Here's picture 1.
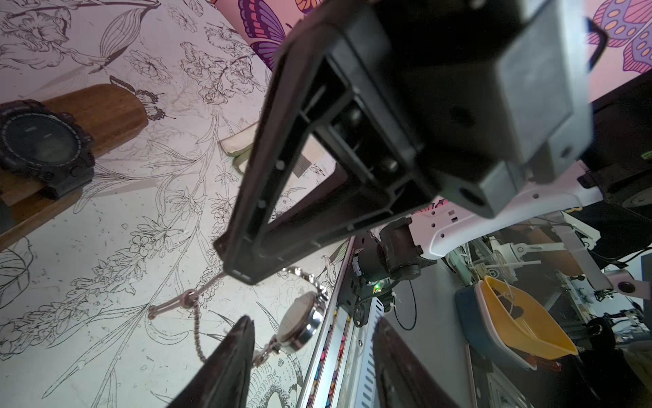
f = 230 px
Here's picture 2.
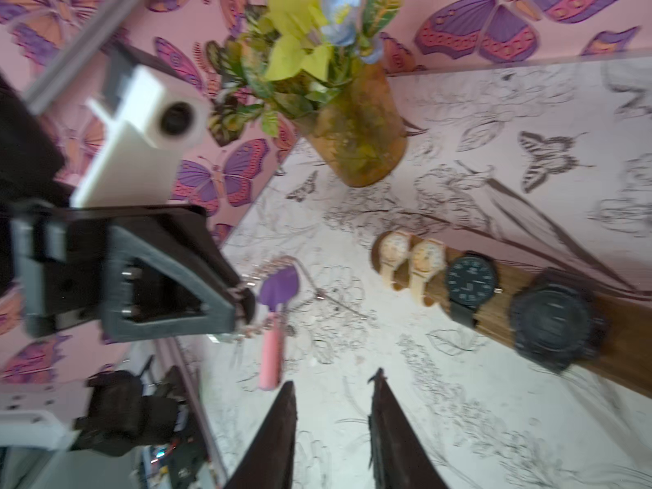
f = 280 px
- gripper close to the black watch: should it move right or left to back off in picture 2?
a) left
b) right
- a
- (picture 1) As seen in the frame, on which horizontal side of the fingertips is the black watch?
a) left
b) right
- a
